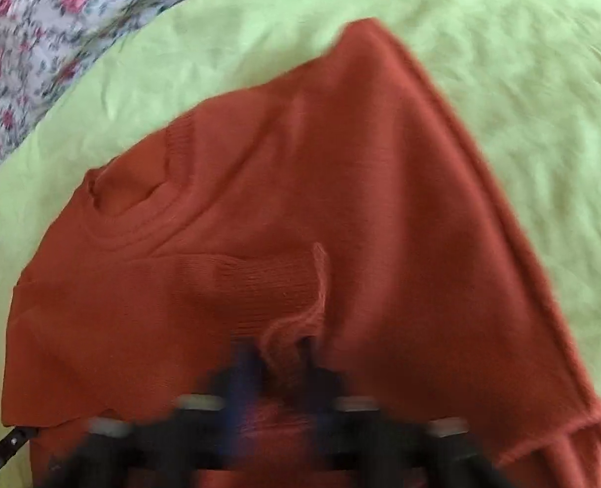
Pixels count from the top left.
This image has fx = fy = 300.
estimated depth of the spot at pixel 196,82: 216 mm.
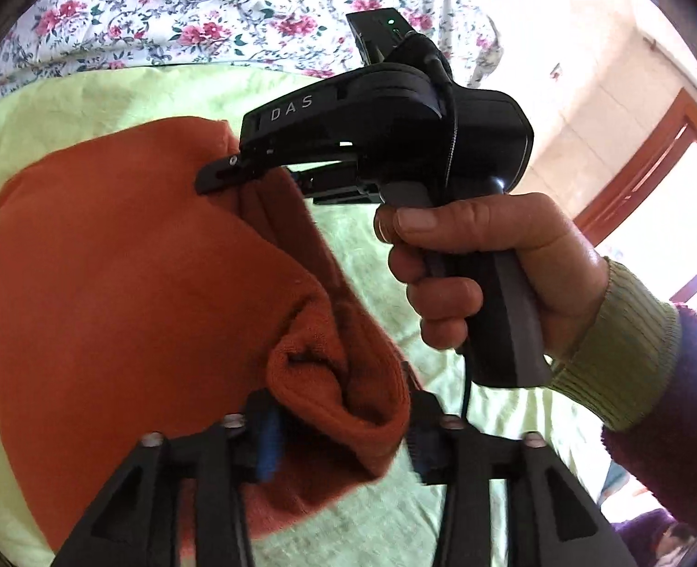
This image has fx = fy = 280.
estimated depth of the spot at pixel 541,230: 94 mm.
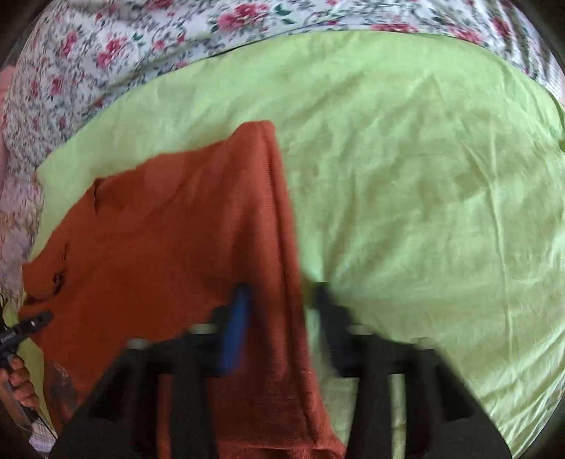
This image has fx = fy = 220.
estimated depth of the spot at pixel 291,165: 155 mm.
